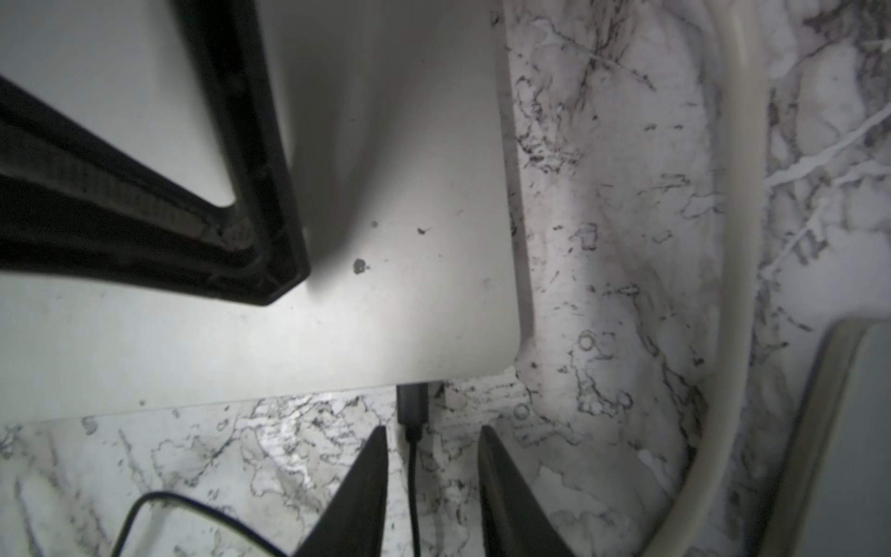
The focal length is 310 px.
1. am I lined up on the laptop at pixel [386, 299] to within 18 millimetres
no
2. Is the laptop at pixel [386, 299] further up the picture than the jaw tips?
yes
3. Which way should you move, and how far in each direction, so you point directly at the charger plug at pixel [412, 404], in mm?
left by 8 millimetres; up by 9 millimetres
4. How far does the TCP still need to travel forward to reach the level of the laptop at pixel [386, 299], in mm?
19 millimetres
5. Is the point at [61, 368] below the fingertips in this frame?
no
